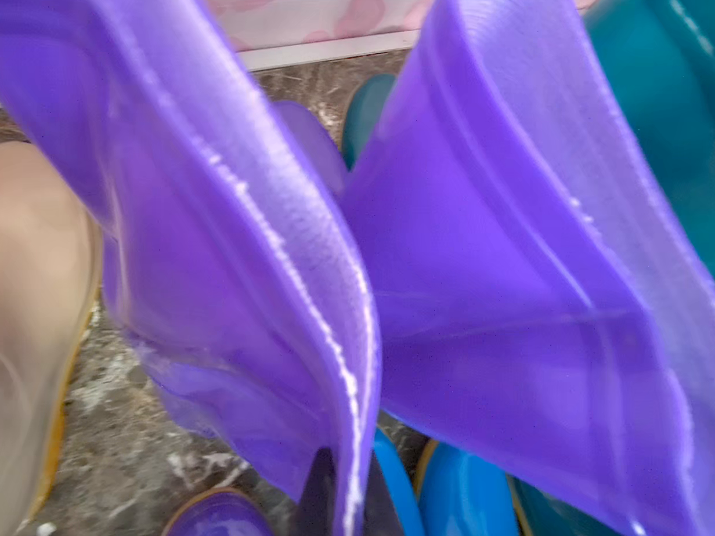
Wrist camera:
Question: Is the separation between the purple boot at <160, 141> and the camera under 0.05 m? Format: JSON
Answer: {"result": false}

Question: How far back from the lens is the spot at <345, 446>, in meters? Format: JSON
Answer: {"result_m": 0.07}

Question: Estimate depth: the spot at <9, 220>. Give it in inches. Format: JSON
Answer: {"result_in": 9}

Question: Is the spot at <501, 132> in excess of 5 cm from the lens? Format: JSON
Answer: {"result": true}

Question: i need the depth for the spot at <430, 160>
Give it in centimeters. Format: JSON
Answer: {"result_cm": 11}

